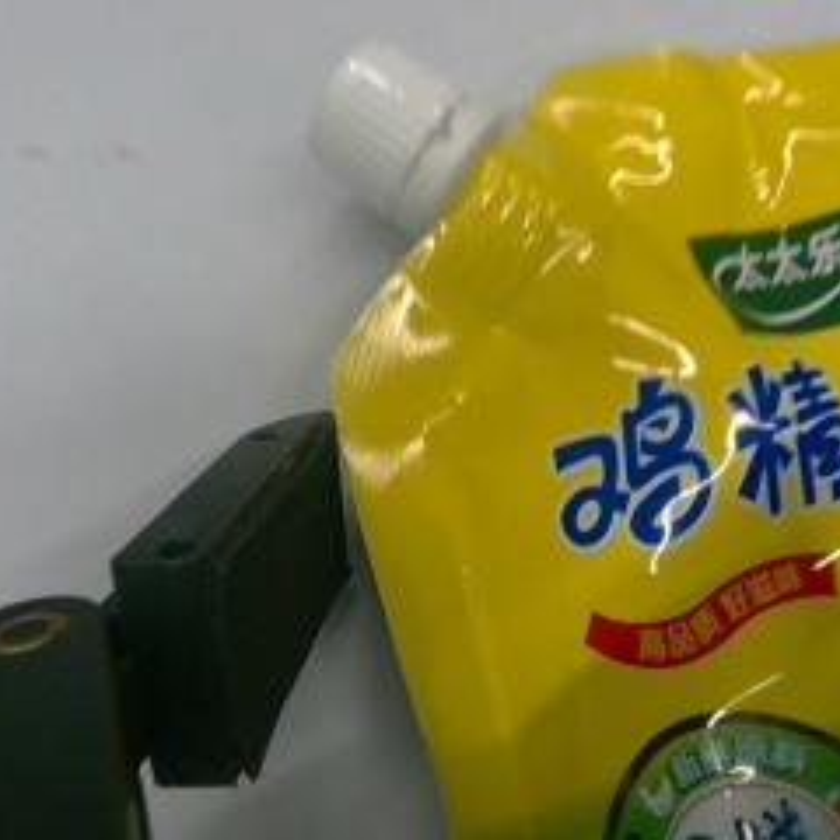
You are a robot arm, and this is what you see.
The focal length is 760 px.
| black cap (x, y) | not in the image |
